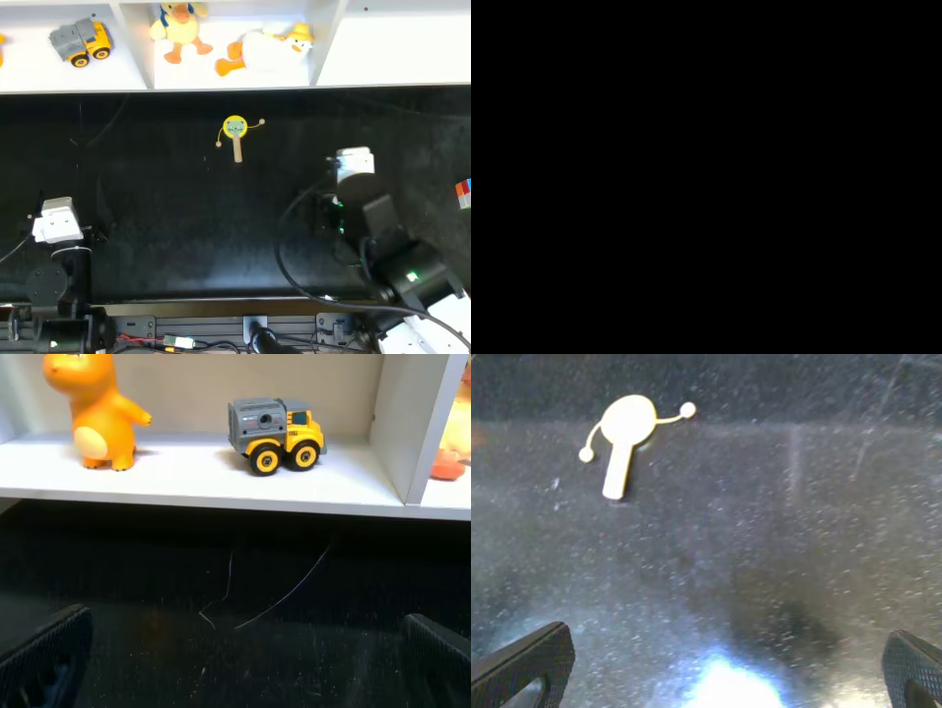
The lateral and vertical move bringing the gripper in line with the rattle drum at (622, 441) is 9.9 centimetres to the left and 0.6 centimetres up.
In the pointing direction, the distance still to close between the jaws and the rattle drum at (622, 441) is 22.2 centimetres.
